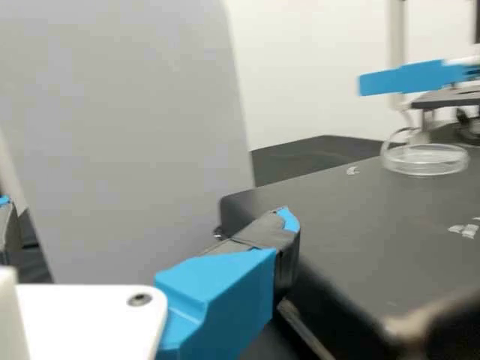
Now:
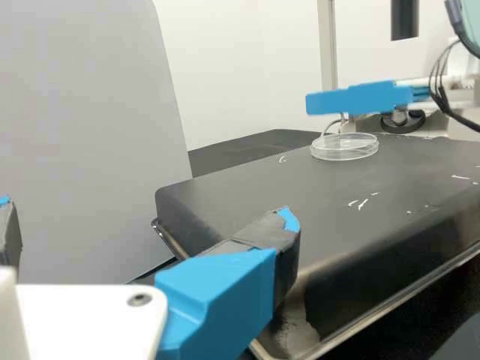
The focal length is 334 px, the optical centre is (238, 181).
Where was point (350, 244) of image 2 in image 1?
[469, 282]
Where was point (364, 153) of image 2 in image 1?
[450, 168]
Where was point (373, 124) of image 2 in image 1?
[449, 135]
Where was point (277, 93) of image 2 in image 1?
[327, 96]
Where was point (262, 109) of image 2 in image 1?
[311, 113]
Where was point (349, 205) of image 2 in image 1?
[451, 230]
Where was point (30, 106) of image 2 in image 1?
[105, 109]
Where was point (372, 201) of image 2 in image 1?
[479, 228]
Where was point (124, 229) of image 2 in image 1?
[185, 236]
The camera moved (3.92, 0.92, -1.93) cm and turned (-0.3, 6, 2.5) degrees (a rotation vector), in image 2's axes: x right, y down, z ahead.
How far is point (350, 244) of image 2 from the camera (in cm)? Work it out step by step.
Same point in image 1: (469, 282)
Lens distortion: too large to triangulate
Estimated depth ≈ 23.5 cm
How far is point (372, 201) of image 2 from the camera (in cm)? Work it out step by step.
Same point in image 1: (479, 228)
Lens distortion: too large to triangulate
Estimated depth ≈ 29.8 cm
